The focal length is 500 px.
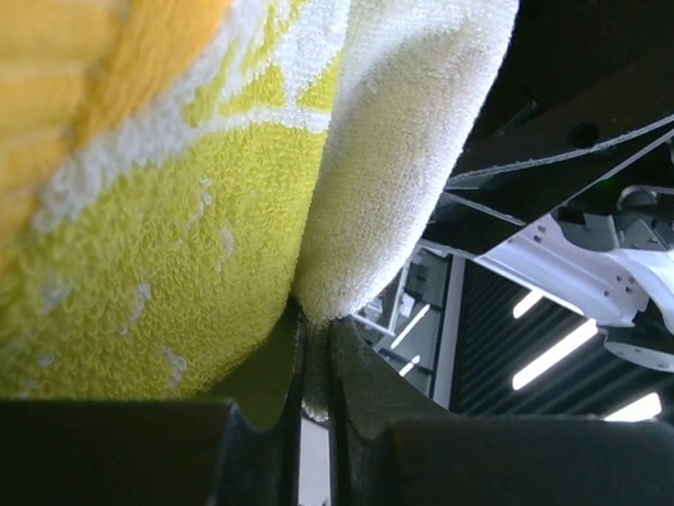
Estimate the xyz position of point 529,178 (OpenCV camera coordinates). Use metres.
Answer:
(0.071, -0.028, 0.186)

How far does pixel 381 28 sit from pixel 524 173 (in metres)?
0.095

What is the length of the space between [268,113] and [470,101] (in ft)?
0.169

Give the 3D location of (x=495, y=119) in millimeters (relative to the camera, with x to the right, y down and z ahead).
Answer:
(61, -51, 192)

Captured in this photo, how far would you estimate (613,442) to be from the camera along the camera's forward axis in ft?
0.109

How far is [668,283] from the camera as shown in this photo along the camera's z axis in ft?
1.252

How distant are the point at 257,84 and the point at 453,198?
0.323 ft

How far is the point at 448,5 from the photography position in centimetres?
11.3

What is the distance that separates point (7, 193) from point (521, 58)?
177mm

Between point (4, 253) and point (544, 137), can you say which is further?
point (544, 137)

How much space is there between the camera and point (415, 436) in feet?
0.130

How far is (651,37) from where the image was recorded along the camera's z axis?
0.161m

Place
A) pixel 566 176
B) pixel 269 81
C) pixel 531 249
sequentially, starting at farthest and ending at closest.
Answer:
pixel 531 249, pixel 566 176, pixel 269 81

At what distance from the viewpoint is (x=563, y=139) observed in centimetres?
15.6

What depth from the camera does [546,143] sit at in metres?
0.157

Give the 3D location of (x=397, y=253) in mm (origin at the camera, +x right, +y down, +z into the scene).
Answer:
(16, 0, 133)

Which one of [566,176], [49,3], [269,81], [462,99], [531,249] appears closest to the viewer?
[49,3]

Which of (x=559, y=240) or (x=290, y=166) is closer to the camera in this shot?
(x=290, y=166)

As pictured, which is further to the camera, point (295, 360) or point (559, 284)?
point (559, 284)

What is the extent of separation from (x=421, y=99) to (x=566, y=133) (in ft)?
0.200

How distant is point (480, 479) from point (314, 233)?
10.6cm

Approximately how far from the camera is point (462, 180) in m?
0.173

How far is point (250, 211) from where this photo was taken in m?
0.108
